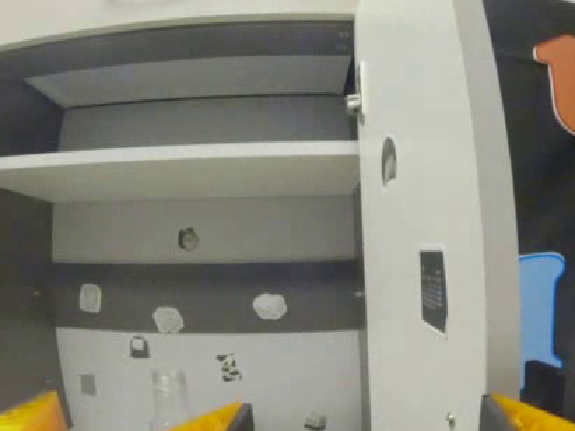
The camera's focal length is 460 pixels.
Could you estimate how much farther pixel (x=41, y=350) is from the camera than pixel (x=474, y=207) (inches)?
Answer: 17.1 inches farther.
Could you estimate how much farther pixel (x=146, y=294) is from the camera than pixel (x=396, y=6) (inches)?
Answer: 17.1 inches farther.
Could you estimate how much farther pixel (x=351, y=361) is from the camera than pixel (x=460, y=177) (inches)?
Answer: 20.1 inches farther.
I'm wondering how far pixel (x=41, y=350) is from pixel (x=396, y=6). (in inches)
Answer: I get 26.8 inches.
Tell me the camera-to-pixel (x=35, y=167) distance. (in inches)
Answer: It's roughly 16.8 inches from the lens.
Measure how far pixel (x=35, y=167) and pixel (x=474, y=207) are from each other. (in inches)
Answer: Roughly 17.3 inches.
